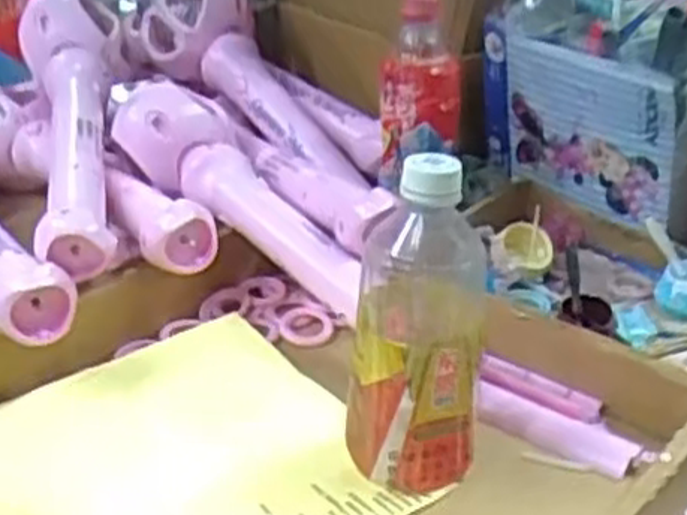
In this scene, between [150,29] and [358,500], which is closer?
[358,500]

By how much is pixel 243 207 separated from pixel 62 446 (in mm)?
220

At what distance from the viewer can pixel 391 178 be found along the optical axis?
804 millimetres

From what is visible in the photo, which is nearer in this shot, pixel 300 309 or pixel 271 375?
pixel 271 375

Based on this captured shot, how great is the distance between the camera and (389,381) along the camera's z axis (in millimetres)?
540

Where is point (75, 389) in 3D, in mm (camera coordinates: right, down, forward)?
(-160, 79, 630)

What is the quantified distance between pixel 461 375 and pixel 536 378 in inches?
4.62

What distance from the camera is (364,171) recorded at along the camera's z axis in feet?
2.82

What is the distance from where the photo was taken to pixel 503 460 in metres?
0.60

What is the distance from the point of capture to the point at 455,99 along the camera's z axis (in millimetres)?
785

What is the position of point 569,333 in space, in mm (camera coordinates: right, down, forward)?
(138, 46, 619)

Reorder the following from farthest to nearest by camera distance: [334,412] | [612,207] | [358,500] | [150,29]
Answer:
[150,29] > [612,207] > [334,412] > [358,500]

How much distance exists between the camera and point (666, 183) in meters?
0.76

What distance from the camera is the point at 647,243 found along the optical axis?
0.80 meters

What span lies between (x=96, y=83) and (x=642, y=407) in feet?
1.55

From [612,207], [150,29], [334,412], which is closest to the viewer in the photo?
[334,412]

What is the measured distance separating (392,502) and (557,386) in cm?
14.4

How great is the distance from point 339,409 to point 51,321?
178 millimetres

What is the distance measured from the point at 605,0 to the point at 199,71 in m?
0.34

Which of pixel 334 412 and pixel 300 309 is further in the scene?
pixel 300 309

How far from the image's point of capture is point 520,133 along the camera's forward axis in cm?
85.1

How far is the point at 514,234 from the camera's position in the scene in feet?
2.63

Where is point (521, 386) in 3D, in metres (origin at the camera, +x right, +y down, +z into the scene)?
(0.113, 0.082, 0.643)
